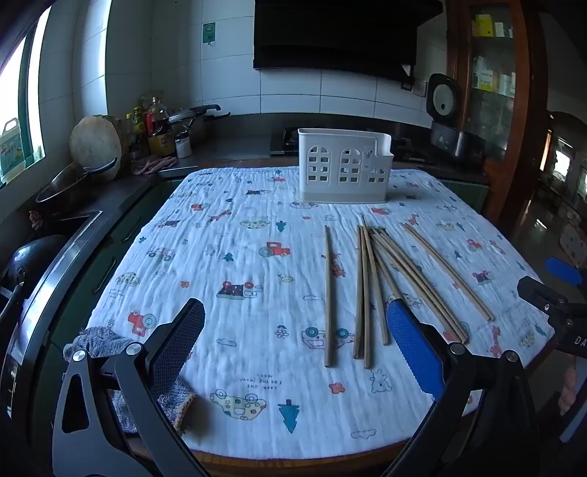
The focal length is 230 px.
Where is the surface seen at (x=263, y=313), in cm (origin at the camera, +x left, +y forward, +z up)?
(3.7, 24.1, -8.5)

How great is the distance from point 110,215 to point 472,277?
816mm

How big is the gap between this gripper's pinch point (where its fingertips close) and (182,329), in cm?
6.9

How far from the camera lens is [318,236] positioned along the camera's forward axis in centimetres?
35.8

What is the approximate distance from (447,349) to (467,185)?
1104 millimetres

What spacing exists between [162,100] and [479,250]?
151.5cm

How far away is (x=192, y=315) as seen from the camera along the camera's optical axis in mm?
92

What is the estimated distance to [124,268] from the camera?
0.921 ft

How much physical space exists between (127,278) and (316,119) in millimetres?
1169

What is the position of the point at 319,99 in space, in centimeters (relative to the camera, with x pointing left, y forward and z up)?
(-12.7, 107.7, 75.4)

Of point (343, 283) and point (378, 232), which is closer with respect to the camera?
point (343, 283)

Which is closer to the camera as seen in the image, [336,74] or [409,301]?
[409,301]

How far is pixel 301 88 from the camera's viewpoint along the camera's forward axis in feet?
3.385

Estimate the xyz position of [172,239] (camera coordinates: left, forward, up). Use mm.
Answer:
(210, 346, -4)

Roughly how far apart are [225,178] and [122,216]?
34.4 cm

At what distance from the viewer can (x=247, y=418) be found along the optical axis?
144 millimetres

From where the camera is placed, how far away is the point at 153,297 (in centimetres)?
24.4

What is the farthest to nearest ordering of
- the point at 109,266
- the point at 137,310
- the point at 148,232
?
1. the point at 109,266
2. the point at 148,232
3. the point at 137,310

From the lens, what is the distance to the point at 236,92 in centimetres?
101.0

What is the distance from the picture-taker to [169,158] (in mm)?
747

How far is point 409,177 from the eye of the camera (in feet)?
2.034

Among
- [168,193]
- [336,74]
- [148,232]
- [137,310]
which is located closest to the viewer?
[137,310]

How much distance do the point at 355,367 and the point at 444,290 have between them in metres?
0.172

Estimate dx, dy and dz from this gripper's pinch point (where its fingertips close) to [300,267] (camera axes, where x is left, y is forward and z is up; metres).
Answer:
(-0.006, 0.171, -0.006)

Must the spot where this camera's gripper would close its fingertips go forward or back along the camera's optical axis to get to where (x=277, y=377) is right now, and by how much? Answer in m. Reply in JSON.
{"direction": "forward", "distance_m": 0.050}

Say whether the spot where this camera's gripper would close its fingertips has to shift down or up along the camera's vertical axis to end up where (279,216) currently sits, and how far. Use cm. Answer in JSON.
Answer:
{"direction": "up", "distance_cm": 7.3}

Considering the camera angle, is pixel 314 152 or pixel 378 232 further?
pixel 314 152
